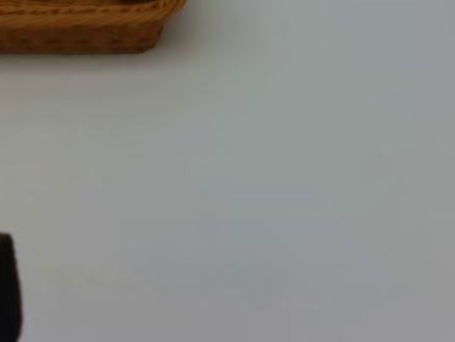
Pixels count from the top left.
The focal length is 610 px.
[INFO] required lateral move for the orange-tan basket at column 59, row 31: Left.
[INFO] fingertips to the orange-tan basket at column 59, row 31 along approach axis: 396 millimetres.
